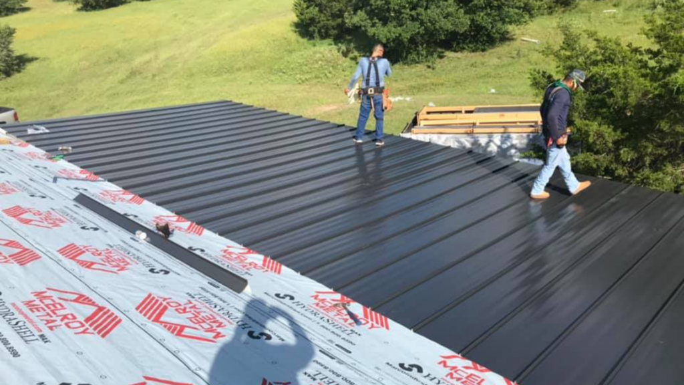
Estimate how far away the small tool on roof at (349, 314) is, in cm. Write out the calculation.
Endpoints: (336, 303), (362, 324)
True size: about 24.2 cm
Apparent size = sqrt((362 - 336)^2 + (324 - 303)^2) = 33 px
Focal length: about 510 px
Distance from the camera = focal length * true size / apparent size = 510 * 24.2 / 33 = 374.0 cm
